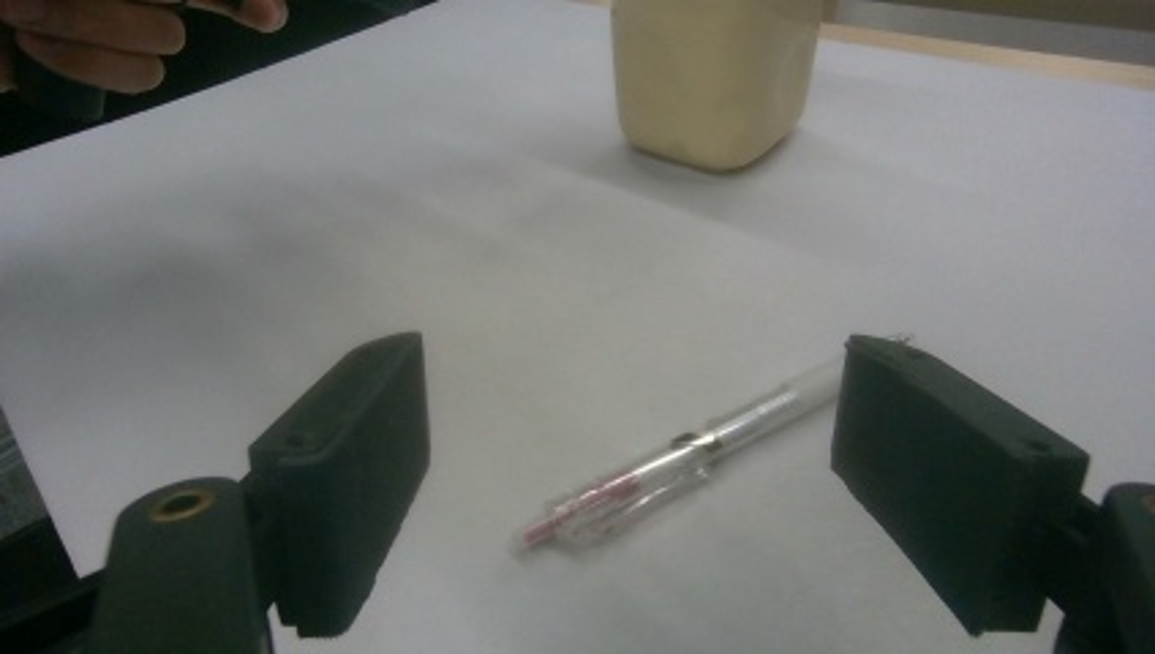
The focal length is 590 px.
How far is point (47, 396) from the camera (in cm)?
23.2
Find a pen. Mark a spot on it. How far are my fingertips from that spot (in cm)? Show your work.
Where the fingertips would meet: pixel (623, 361), depth ≈ 11.2 cm
Pen: pixel (611, 502), depth ≈ 17.0 cm
Ahead = object depth − fingertip depth = 17.0 − 11.2 = 5.8 cm
Right of the fingertips ≈ 0.1 cm
Down from the fingertips ≈ 4.4 cm
Straight-line distance = √(ahead² + right² + down²) = √(5.8² + 0.1² + 4.4²) = 7.3 cm
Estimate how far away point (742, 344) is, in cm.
21.7
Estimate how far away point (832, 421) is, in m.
0.19
